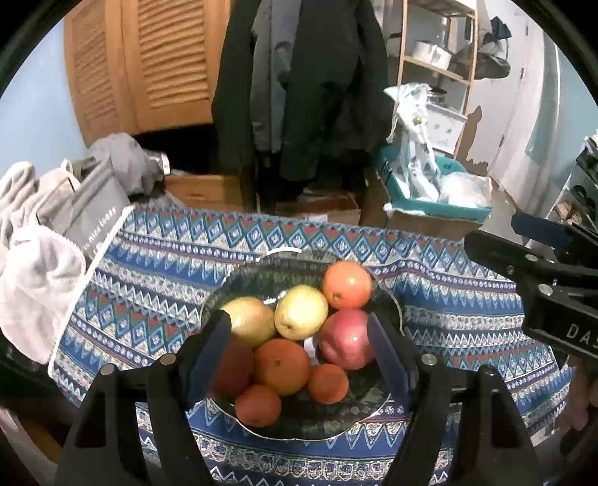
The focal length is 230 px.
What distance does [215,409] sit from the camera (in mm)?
211

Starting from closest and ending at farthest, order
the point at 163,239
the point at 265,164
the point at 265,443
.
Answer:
1. the point at 265,443
2. the point at 163,239
3. the point at 265,164

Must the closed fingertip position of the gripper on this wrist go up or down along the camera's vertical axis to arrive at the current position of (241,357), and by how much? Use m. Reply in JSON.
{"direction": "down", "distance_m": 0.062}

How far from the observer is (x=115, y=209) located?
0.383 meters

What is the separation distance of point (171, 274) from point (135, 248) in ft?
0.360

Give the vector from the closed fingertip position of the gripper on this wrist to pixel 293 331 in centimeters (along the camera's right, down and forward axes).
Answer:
(-0.4, 5.3, 11.0)

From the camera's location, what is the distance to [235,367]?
181 mm

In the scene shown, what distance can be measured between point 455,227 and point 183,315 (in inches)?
27.40

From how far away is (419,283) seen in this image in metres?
0.304

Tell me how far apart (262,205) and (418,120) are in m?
0.653

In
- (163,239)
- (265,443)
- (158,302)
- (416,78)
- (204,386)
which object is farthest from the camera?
(416,78)

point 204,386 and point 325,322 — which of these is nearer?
point 204,386

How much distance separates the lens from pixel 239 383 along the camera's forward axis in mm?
181

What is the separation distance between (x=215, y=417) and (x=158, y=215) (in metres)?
0.370

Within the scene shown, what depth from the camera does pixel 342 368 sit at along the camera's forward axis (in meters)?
0.226

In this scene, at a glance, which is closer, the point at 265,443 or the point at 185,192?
the point at 265,443

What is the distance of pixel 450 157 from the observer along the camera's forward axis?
67.9 cm

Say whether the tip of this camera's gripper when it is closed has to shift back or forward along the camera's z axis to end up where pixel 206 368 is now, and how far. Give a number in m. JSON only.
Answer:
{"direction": "back", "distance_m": 0.051}

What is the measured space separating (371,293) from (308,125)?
1.300ft

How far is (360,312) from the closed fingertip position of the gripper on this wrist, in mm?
134

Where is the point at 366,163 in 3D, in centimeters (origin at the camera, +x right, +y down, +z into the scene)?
(20.1, -25.6, 61.1)

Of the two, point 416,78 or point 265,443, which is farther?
point 416,78

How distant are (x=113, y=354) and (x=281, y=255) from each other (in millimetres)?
304

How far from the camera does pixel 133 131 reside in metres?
0.588

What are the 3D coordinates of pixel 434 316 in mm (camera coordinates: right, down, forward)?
(198, 93, 279)

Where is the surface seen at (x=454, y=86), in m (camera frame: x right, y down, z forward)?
(0.651, -0.684, 0.589)

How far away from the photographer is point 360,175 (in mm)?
785
